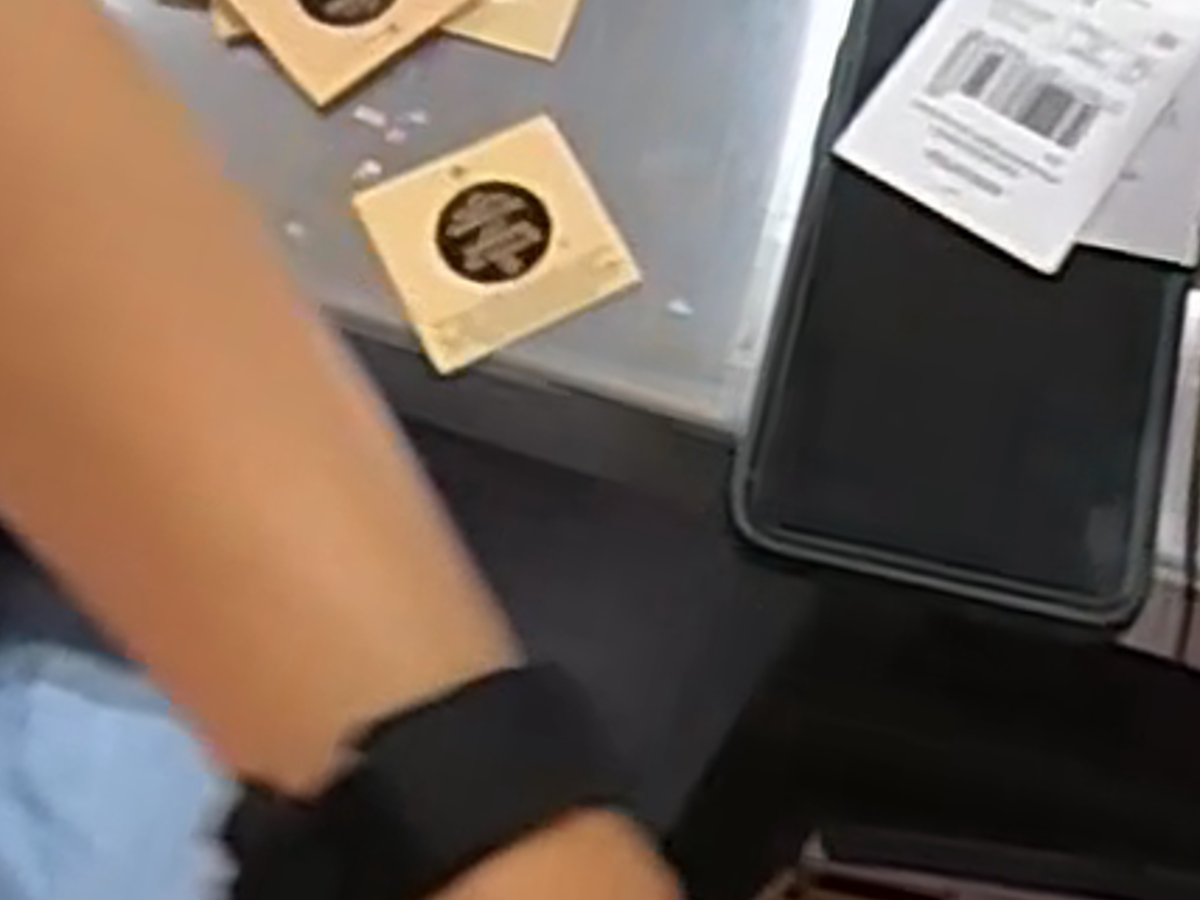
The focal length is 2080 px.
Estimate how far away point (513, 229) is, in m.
0.410
